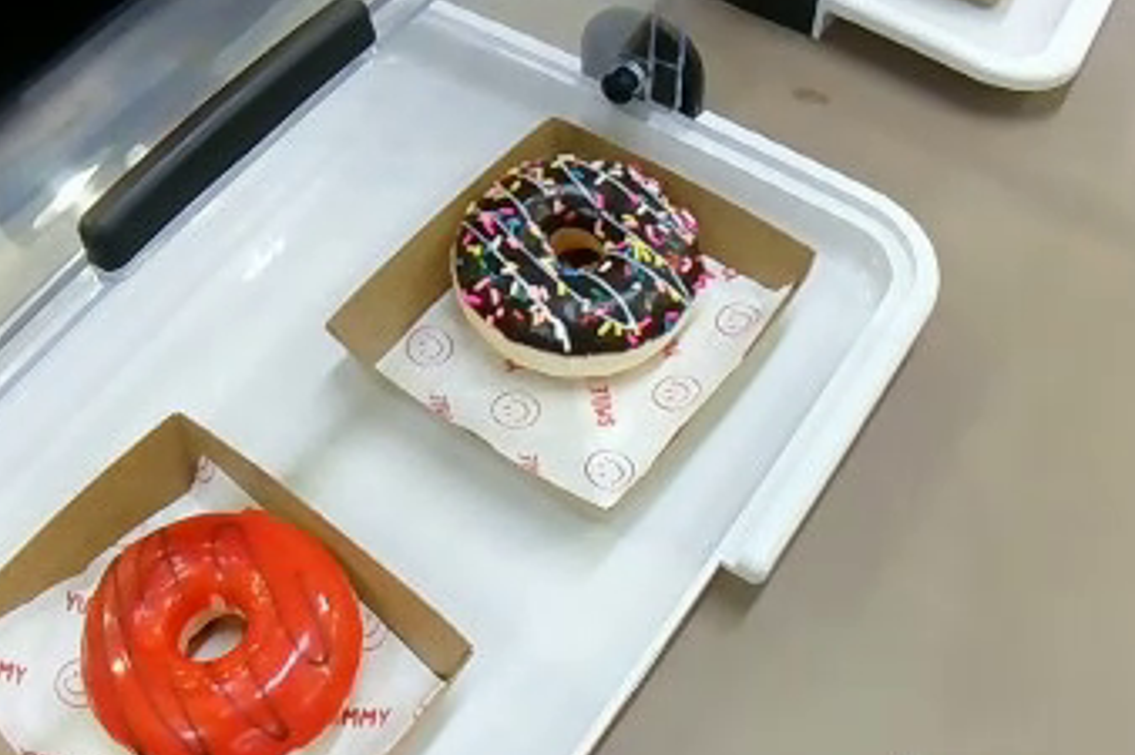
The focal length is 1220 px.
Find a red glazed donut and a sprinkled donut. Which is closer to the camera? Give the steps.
Red glazed donut: pixel (219, 716), depth ≈ 35.8 cm
Sprinkled donut: pixel (579, 260), depth ≈ 46.3 cm
Comparison: 35.8 < 46.3
Closer: red glazed donut
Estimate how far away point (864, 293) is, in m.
0.472
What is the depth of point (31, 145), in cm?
28.2
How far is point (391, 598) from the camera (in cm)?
39.2
